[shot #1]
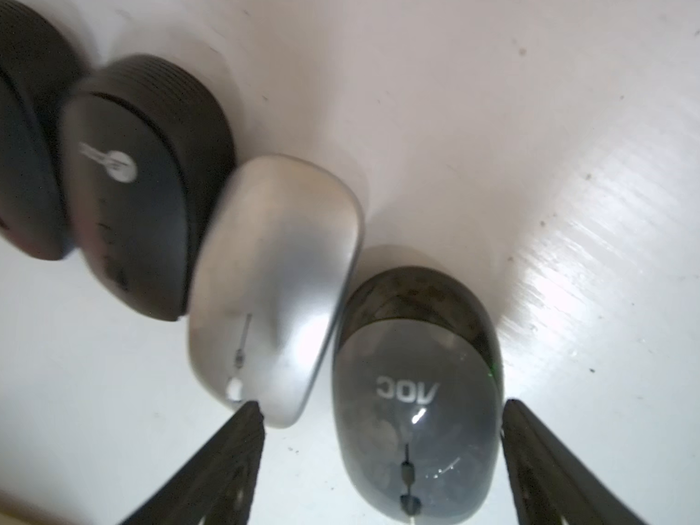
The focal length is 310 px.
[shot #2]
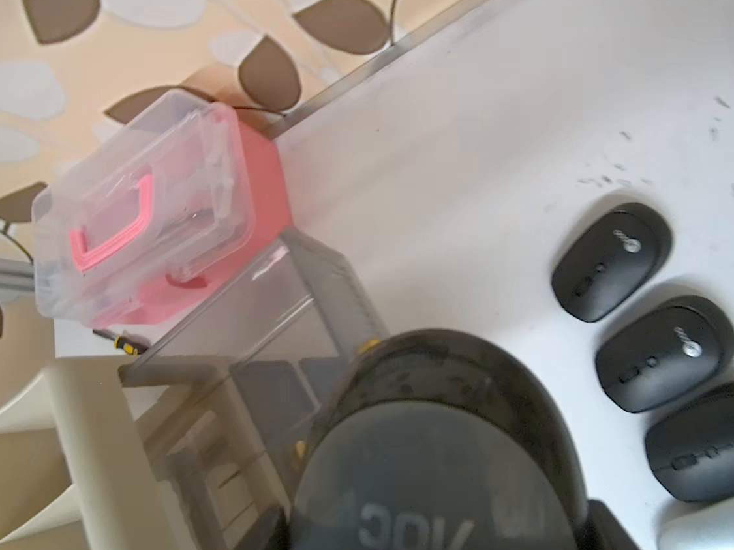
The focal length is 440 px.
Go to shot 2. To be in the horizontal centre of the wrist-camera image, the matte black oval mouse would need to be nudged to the left.
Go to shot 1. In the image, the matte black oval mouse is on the left.
